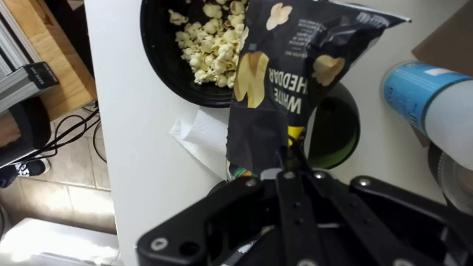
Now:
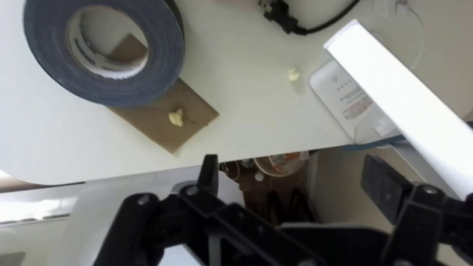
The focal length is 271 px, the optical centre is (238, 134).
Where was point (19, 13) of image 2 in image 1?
[188, 190]
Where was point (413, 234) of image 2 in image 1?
on the gripper
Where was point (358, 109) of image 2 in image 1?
out of view
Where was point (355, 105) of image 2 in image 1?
out of view
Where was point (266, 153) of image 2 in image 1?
out of view
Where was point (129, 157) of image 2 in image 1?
out of view
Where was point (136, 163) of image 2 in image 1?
out of view
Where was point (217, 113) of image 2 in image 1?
out of view
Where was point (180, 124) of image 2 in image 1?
out of view
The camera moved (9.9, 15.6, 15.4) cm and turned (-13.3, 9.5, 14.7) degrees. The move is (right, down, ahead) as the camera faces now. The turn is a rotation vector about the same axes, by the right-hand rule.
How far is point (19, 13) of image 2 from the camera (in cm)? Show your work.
Same point in image 1: (188, 190)
Lens distortion: small
Corrected for the turn = (188, 190) rotated by (13.3, -9.5, -14.7) degrees = (150, 145)
Parallax in y = 145 - 13 = 132 px
Pixels from centre = 145 - 134 = 11 px
Depth = (focal length × move down - pixels from centre × move ahead) / parallax = (271 × 15.6 - 11 × 15.4) / 132 = (4227.6 - 169.4) / 132 = 4058.2 / 132 = 30.7 cm
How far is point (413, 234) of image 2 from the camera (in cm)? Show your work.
Same point in image 1: it moves with the camera, so can't triangulate
Estimated depth ≈ 8.2 cm
